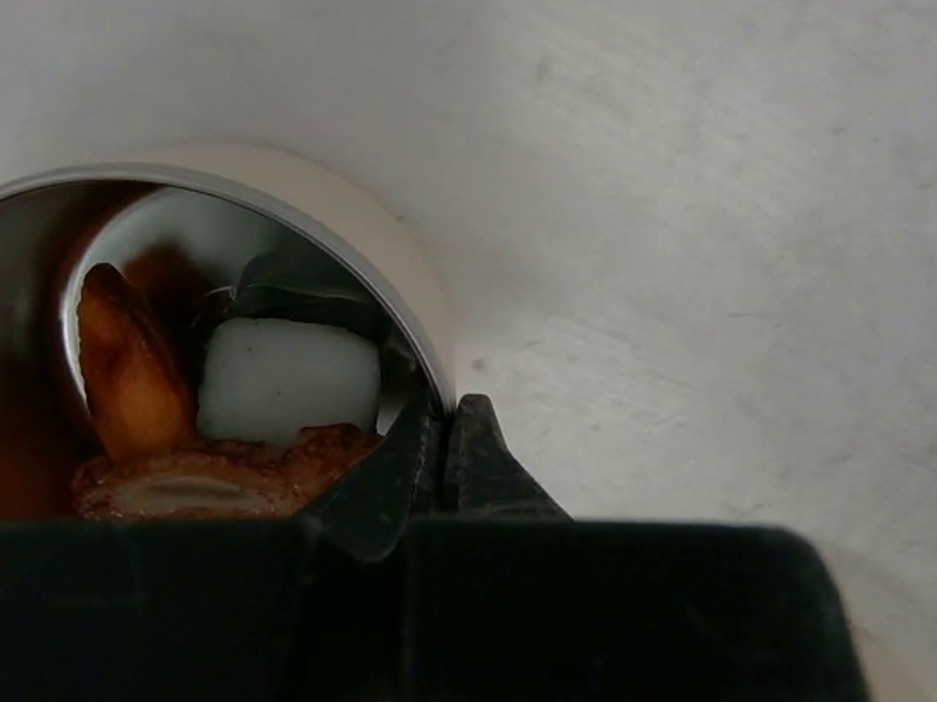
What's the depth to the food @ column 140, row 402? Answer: Looks like 15.3 cm.
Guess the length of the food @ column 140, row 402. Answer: Around 4.4 cm long.
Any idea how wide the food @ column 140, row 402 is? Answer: Around 2.0 cm, I'd say.
